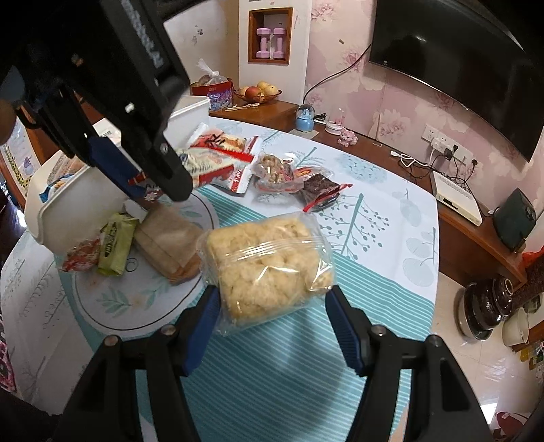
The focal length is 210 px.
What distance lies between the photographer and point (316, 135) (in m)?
1.002

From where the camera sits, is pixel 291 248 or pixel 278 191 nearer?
pixel 291 248

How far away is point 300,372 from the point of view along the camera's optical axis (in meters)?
0.131

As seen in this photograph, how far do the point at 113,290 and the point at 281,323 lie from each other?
0.170m

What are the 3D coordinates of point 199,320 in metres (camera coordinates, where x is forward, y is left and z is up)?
(0.079, 0.031, -0.036)

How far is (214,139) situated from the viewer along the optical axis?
0.230m

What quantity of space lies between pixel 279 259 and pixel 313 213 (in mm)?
131

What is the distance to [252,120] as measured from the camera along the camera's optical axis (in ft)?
2.729

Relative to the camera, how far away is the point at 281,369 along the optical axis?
133 millimetres

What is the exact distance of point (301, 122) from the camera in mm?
987

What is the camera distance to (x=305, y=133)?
1.007m

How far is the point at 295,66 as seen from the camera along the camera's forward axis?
2.895ft

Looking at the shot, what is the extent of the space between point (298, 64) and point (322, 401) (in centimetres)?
131.6

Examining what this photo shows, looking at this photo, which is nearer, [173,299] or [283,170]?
[173,299]

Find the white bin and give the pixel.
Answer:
[68,204]

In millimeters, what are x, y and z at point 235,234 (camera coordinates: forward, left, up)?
(118, 21, 0)

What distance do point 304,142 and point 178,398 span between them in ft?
1.216

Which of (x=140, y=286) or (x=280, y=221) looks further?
(x=140, y=286)
